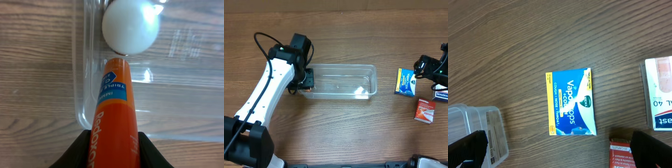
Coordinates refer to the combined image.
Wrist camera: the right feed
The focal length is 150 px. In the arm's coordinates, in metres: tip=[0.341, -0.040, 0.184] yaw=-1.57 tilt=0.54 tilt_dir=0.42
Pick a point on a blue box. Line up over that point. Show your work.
Blue box: pixel (569, 103)
Spot straight below the gripper: (580, 110)
Offset right in the picture ≈ -0.018 m
Offset up in the picture ≈ 0.011 m
Picture right, in the arm's axes = (cos(yaw), sin(yaw)) = (cos(-1.57), sin(-1.57)) = (0.001, -1.000)
Picture up, in the arm's axes = (-sin(yaw), cos(yaw)) = (1.000, 0.001)
Move = offset right · picture right + offset up · picture up = -0.018 · (0.001, -1.000) + 0.011 · (1.000, 0.001) = (0.011, 0.018) m
Goal = tip + move = (0.341, -0.040) + (0.011, 0.018) = (0.352, -0.022) m
Distance to move = √(0.011² + 0.018²) = 0.021 m
Lined up already (within 0.02 m)? 0.021 ≥ 0.02, so no
